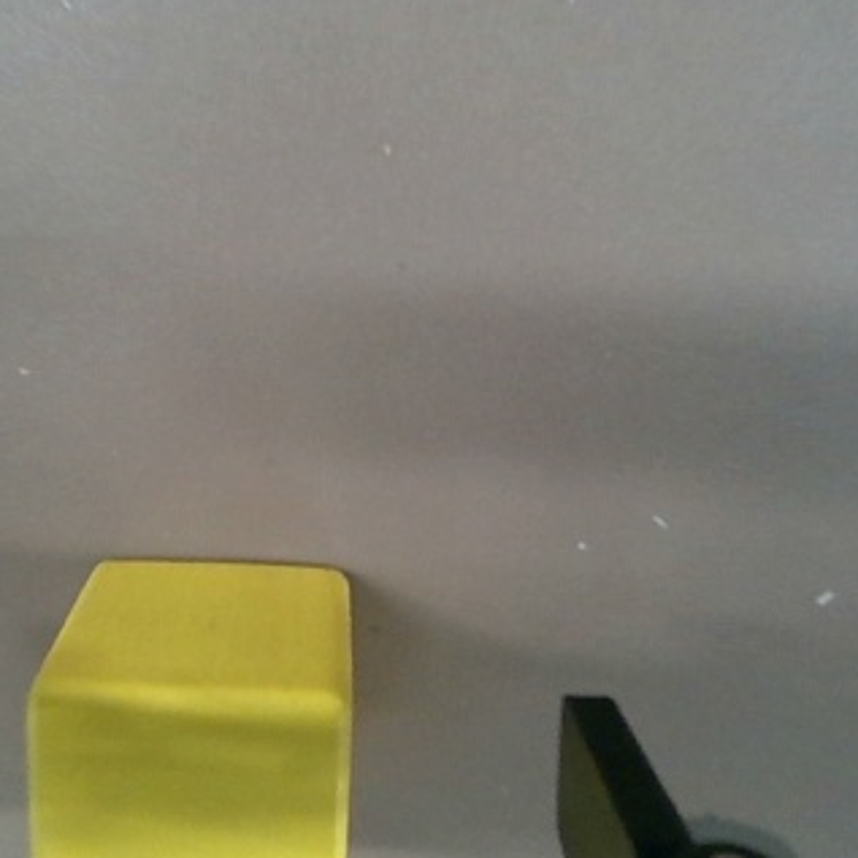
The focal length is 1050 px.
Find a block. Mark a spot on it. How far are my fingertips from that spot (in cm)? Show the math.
Where the fingertips would meet: pixel (262, 721), depth ≈ 16.4 cm
Block: pixel (188, 797), depth ≈ 16.2 cm
Forward = object depth − fingertip depth = 16.2 − 16.4 = -0.2 cm
Right of the fingertips ≈ -1.2 cm
Down from the fingertips ≈ 1.1 cm
Total distance = √(forward² + right² + down²) = √((-0.2)² + (-1.2)² + 1.1²) = 1.6 cm
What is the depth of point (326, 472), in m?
0.201
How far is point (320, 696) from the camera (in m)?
0.164
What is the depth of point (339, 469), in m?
0.201
